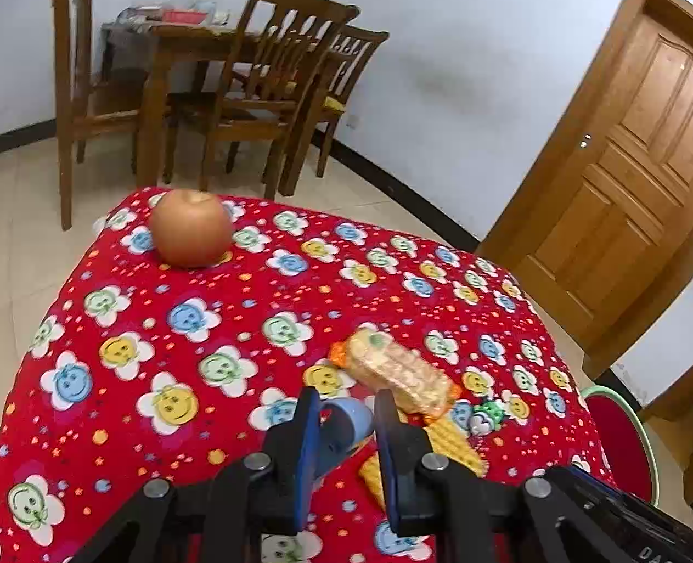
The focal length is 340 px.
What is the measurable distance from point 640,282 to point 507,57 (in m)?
1.359

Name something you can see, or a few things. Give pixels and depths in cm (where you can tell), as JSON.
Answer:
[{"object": "yellow dotted wrapper", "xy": [457, 442], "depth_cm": 20.8}, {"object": "apple", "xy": [191, 228], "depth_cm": 24.9}, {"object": "wooden door", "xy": [646, 157]}, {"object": "red flowered tablecloth", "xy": [147, 332], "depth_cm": 20.8}, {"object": "small grey-blue tube", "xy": [350, 426], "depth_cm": 9.9}, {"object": "dining table", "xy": [157, 85], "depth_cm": 78.8}]

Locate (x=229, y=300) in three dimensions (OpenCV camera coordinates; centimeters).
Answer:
(-9.4, 1.5, 26.0)

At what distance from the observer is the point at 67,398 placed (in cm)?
14.6

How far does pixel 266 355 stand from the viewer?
0.234 m

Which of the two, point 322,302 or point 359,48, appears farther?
point 359,48

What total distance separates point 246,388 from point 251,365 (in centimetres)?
1.9

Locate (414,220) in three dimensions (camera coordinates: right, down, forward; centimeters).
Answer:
(39.0, -35.3, 190.3)

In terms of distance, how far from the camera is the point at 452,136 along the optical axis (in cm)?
165.9

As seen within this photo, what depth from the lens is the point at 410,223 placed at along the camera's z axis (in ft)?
6.099

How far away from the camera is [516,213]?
1.558m

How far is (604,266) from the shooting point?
1.426 metres

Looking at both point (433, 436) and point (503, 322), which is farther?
point (503, 322)

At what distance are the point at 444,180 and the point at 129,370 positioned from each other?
72.70 inches

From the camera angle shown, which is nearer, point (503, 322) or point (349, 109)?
point (503, 322)

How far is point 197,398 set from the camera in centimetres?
18.9

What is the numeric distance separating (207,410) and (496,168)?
175.0 centimetres

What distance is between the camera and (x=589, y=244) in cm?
146.9
